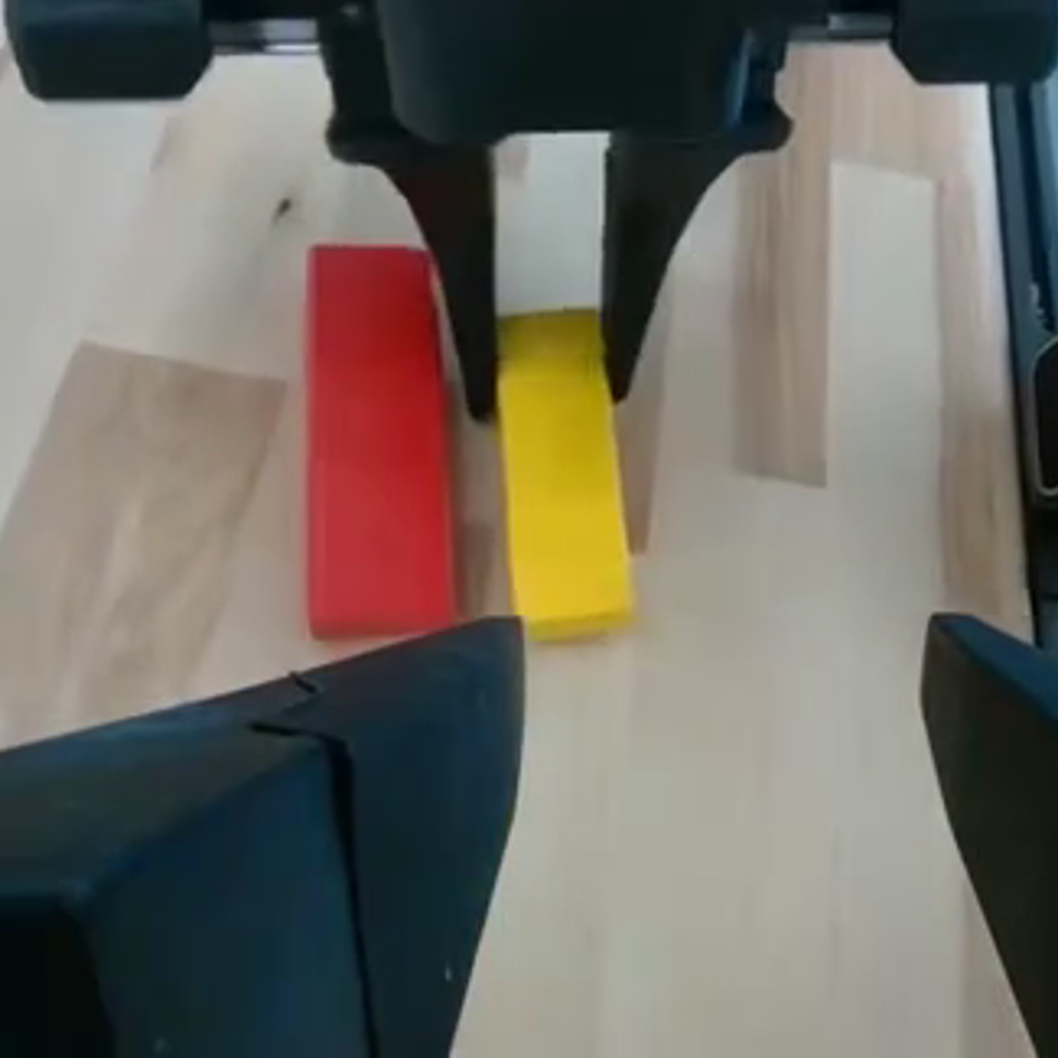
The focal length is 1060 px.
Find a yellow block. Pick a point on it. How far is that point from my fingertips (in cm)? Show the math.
Where the fingertips would meet: at (727, 667), depth ≈ 11.0 cm
Yellow block: at (571, 564), depth ≈ 22.9 cm
Ahead = object depth − fingertip depth = 22.9 − 11.0 = 11.9 cm
Right of the fingertips ≈ -2.3 cm
Down from the fingertips ≈ -0.1 cm
Total distance = √(ahead² + right² + down²) = √(11.9² + (-2.3)² + (-0.1)²) = 12.1 cm
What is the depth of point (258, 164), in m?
0.27
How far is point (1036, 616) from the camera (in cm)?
26.2
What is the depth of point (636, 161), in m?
0.22
